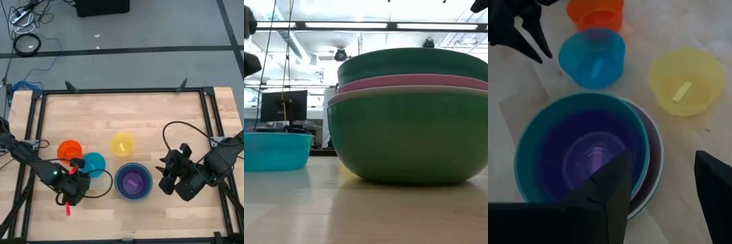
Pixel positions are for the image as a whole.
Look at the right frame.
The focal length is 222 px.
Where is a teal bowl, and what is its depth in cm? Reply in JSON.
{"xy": [532, 152], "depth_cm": 26.1}
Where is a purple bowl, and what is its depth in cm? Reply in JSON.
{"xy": [590, 152], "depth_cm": 30.2}
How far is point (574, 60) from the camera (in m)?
0.42
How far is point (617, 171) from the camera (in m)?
0.08
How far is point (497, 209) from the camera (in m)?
0.04
